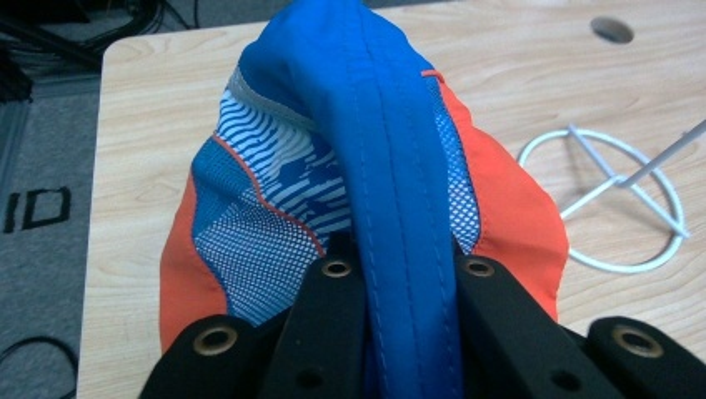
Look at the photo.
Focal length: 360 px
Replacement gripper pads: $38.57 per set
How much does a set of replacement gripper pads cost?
$38.57 per set
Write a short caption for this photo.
A robot gripper holds a blue and orange fabric item with mesh panels above a light wooden table.
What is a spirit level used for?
A spirit level is used to check whether a surface is perfectly horizontal or vertical.
How far into the scene is the cap @ <375, 157>, counting from the camera?
8.3 cm.
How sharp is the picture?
Fairly clear, but slightly soft and grainy.
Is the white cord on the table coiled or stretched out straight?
The white cord is lying in a loose loop.
